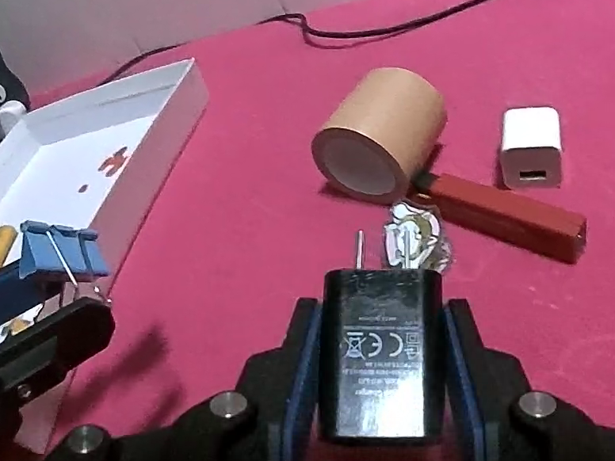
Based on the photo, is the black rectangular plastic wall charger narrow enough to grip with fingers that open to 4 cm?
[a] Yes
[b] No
[a]
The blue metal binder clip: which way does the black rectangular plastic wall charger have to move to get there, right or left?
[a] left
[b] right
[a]
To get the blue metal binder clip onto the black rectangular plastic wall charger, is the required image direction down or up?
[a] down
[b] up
[a]
